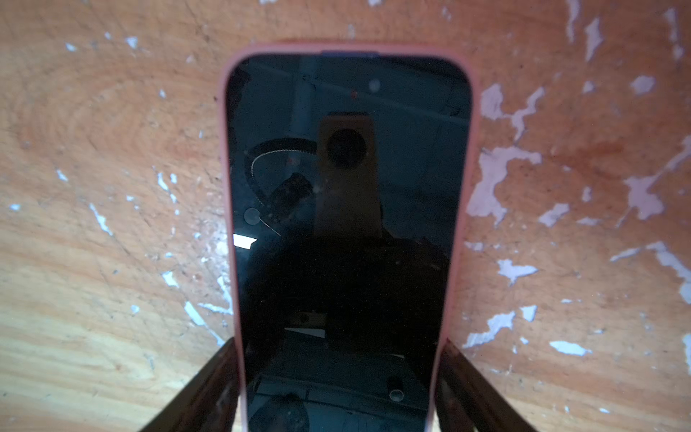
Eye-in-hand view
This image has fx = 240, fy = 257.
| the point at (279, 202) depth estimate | 84 mm |
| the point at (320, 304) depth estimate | 89 mm |
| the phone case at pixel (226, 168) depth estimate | 85 mm |
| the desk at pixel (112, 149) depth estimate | 85 mm |
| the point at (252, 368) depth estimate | 94 mm |
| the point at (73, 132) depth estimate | 85 mm |
